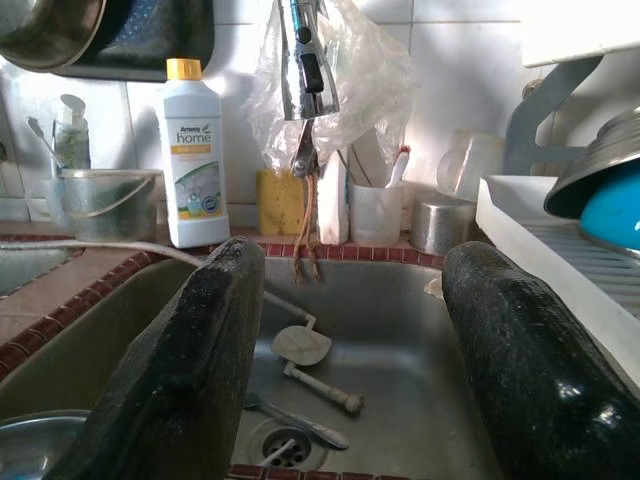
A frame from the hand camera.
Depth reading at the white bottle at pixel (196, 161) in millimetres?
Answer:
496
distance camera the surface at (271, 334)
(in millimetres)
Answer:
553
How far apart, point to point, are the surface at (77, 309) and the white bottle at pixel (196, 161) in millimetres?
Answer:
213
